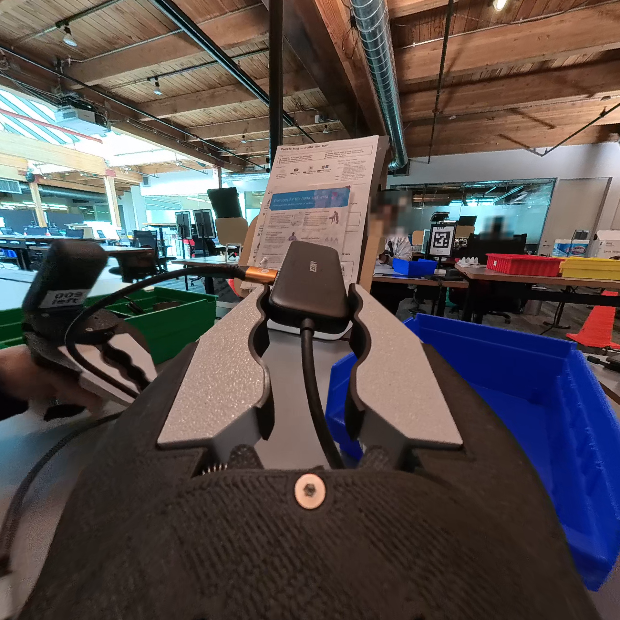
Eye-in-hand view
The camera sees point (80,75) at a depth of 4036 mm.
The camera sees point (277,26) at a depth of 872 mm.
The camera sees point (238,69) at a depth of 3391 mm.
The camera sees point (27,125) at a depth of 4670 mm.
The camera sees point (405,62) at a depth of 3535 mm.
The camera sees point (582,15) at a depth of 2865 mm.
